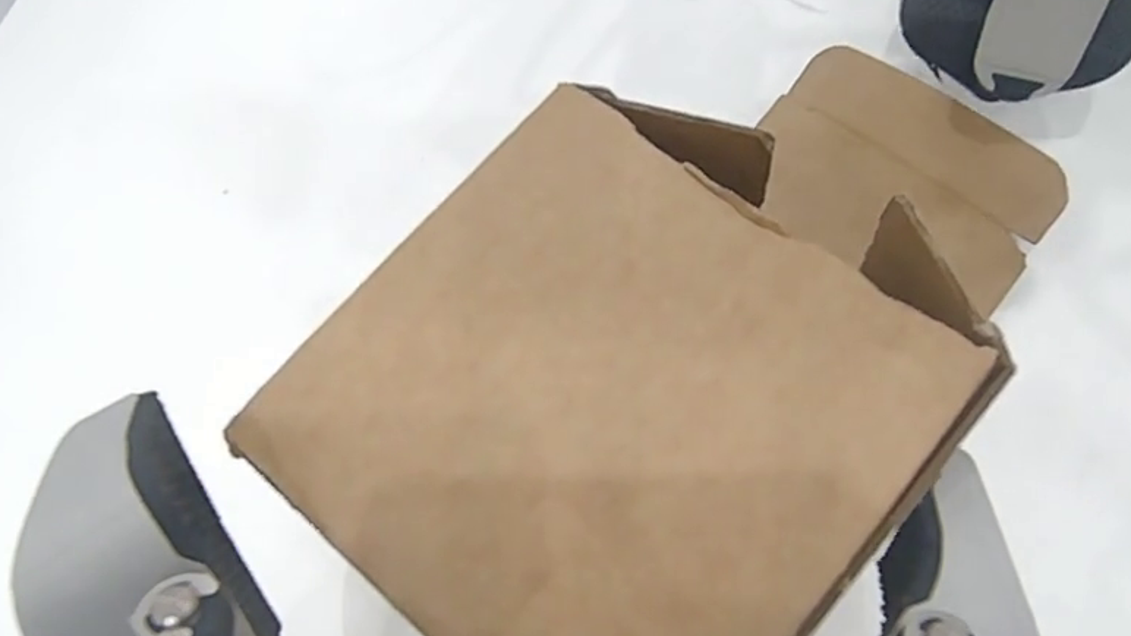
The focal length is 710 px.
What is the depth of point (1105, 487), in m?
0.16
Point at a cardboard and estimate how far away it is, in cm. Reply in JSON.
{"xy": [617, 424], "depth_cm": 9.4}
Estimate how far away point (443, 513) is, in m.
0.09
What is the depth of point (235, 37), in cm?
24.2
